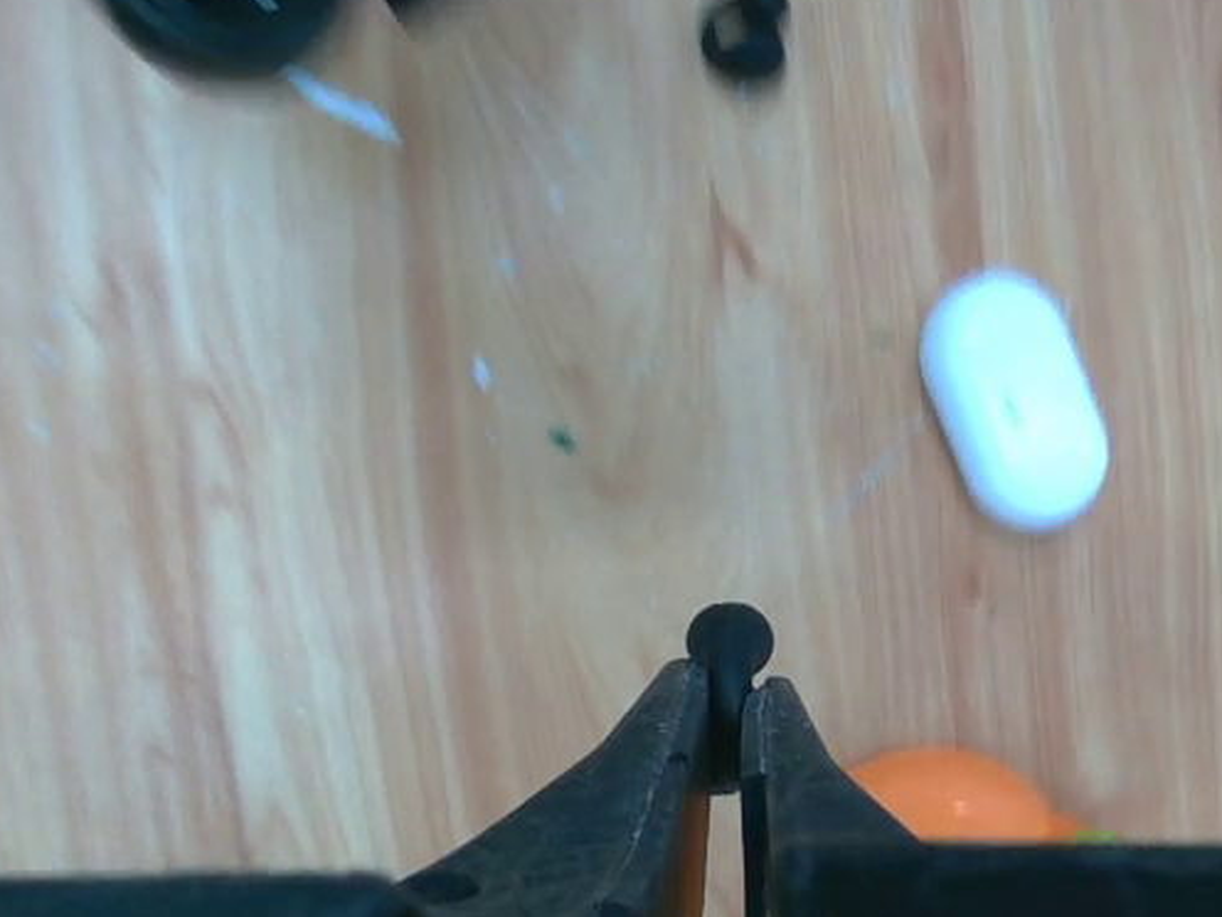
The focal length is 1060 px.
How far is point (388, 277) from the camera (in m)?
0.25
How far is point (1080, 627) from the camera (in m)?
0.30
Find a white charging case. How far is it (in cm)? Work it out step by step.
Location: (1008, 388)
Edges: (968, 276), (1060, 526)
Size in pixels = √((1060 − 968)² + (526 − 276)²) = 266 px
True size ≈ 6.8 cm
Distance = focal length × true size ÷ size in pixels = 1060 × 6.8 ÷ 266 = 27.1 cm
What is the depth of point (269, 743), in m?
0.25
